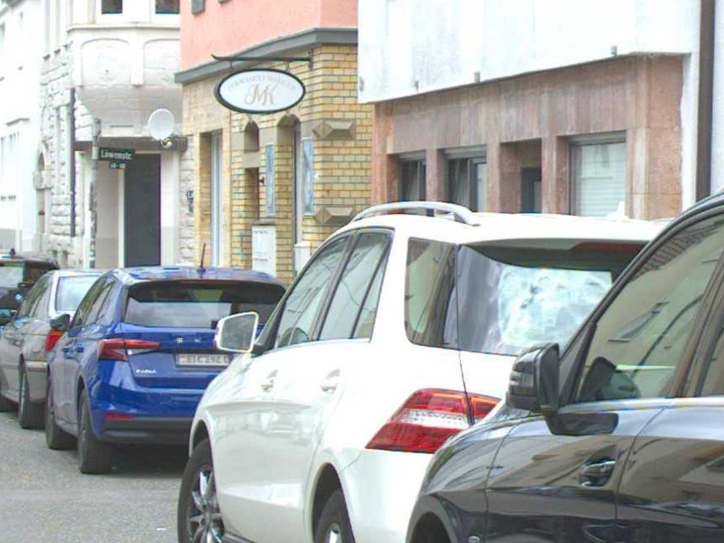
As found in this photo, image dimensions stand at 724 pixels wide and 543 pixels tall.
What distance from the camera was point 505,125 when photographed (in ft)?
78.9

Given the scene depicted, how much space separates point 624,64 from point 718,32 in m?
1.28

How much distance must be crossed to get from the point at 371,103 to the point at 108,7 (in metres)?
23.1

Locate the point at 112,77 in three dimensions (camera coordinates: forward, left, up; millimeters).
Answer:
(53710, 4700, 3614)

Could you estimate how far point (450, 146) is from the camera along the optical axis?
85.8ft

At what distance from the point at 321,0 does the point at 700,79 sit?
13.2m

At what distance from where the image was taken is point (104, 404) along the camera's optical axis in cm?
2008

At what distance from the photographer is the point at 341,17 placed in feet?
103

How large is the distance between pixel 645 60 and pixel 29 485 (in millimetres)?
5225

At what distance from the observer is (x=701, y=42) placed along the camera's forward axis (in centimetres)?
1948

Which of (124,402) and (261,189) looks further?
(261,189)

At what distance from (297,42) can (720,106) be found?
14494 millimetres

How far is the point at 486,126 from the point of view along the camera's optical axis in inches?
975

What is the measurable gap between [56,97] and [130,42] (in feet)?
51.3

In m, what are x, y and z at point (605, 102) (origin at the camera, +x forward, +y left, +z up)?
(21.18, -1.80, 1.25)

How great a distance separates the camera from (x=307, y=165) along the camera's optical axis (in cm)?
3399

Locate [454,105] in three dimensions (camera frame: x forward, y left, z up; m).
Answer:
(25.78, -0.84, 1.49)

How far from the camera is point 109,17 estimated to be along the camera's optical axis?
53.6 metres

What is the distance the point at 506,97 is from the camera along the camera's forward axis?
24.1 meters
